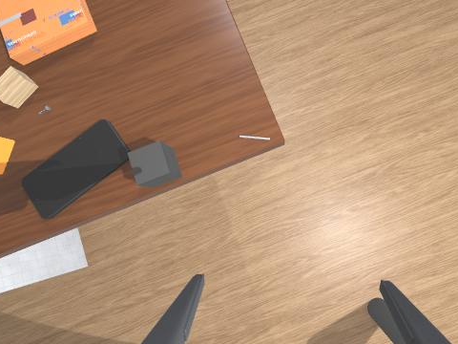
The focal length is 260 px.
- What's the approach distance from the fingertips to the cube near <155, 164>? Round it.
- 9 inches.
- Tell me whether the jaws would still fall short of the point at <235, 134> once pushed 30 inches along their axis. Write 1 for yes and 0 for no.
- 0
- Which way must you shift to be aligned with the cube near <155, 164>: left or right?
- Left.
